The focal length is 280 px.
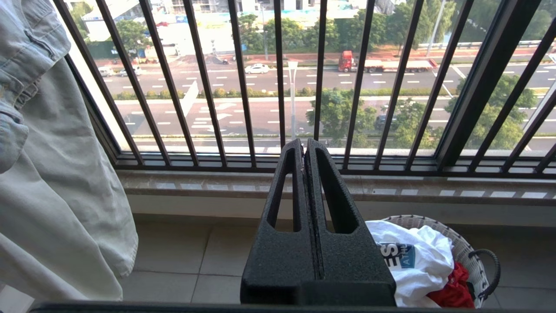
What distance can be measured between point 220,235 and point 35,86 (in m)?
0.945

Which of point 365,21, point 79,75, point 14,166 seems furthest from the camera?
point 79,75

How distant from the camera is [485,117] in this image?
1007 mm

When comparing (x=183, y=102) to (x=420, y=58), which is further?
(x=183, y=102)

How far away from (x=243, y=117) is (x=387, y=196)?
646 mm

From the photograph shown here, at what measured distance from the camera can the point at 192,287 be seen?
1152 millimetres

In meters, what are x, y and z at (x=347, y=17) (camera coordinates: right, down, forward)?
(0.193, -0.396, 0.784)

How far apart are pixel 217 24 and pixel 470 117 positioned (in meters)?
0.897

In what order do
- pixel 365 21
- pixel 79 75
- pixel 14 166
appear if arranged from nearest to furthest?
pixel 14 166 < pixel 365 21 < pixel 79 75

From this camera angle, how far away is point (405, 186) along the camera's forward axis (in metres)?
1.139

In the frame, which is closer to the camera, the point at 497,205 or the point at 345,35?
the point at 345,35

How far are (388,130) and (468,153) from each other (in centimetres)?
39.2

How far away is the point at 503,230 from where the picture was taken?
1.247 meters

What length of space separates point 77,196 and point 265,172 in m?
0.716

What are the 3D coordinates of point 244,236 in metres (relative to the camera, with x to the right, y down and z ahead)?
(-0.150, 0.348, 1.289)

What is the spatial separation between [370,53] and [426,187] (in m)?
0.601

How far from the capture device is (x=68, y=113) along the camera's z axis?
602 mm

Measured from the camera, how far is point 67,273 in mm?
562

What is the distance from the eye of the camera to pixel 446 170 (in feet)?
3.691

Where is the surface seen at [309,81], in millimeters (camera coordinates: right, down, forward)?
(104, -261, 940)

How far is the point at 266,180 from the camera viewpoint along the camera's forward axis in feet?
3.910

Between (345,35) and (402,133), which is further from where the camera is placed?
(402,133)

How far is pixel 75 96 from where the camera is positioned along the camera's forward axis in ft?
1.977
